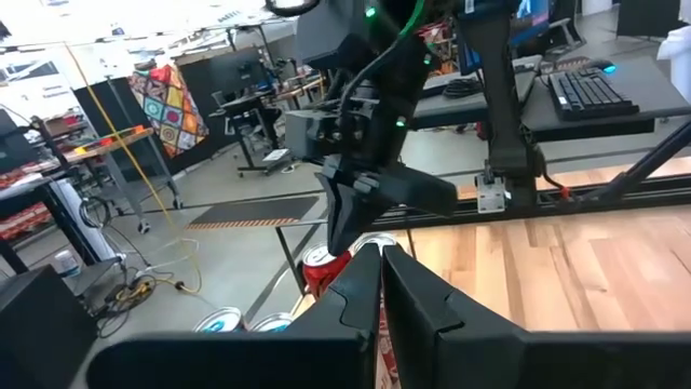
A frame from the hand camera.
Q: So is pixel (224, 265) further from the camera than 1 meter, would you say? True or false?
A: true
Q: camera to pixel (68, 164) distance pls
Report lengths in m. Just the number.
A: 2.75
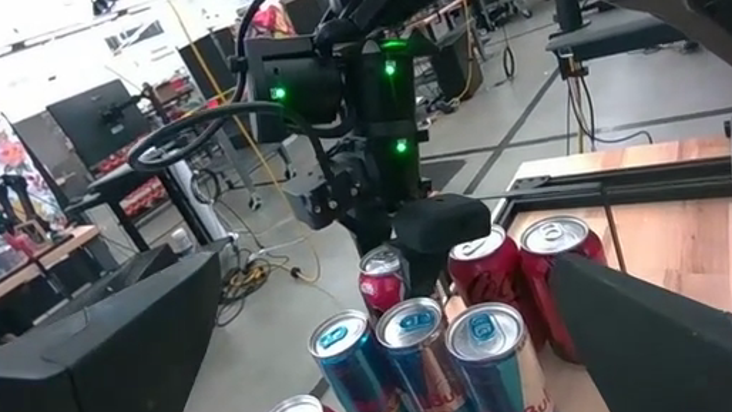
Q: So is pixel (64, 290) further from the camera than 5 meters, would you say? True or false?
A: false
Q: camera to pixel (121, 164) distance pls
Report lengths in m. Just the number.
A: 2.99
